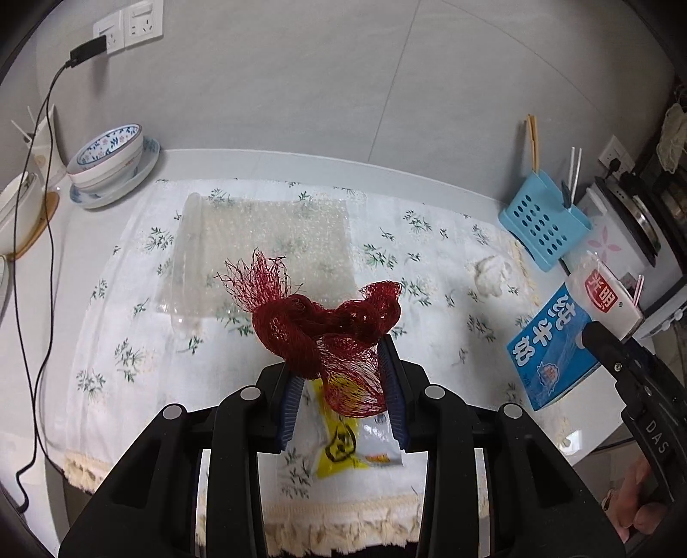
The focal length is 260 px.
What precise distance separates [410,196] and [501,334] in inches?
10.41

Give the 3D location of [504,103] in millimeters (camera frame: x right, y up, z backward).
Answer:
(281, 307, -311)

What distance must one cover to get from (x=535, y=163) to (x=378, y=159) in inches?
11.62

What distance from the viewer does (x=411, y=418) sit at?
0.230ft

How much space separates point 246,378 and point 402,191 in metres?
0.373

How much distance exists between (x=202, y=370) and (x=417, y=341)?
0.220 m

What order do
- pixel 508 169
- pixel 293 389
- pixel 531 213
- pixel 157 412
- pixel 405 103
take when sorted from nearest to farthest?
pixel 293 389 < pixel 157 412 < pixel 405 103 < pixel 531 213 < pixel 508 169

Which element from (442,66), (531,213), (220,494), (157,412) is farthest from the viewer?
(531,213)

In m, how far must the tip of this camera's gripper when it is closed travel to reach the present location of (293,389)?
0.044

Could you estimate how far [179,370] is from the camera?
20.6 centimetres

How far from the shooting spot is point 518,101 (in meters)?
0.300

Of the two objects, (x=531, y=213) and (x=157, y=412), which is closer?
(x=157, y=412)

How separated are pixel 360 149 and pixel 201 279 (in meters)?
0.340

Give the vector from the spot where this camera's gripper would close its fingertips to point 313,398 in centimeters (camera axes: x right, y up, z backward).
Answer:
(-2.4, -6.8, -8.7)

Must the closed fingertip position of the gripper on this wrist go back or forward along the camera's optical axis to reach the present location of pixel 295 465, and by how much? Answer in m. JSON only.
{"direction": "forward", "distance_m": 0.051}

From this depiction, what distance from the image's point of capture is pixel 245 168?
15.21 inches

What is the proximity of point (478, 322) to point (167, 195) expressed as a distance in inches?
18.09

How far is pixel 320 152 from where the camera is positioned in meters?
0.430

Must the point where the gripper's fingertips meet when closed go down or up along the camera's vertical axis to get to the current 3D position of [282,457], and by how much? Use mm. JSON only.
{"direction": "down", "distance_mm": 114}

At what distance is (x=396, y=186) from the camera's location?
42.9 centimetres

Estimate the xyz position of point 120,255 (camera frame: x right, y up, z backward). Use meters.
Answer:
(-0.273, 0.033, -0.242)

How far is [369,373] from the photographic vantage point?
11.4 centimetres

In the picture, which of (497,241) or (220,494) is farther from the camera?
(497,241)

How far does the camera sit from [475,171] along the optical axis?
0.444 metres

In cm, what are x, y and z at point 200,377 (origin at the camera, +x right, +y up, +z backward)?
(-12.9, -8.8, -20.8)

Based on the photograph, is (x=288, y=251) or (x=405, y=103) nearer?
(x=288, y=251)

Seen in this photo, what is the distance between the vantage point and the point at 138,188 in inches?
12.76
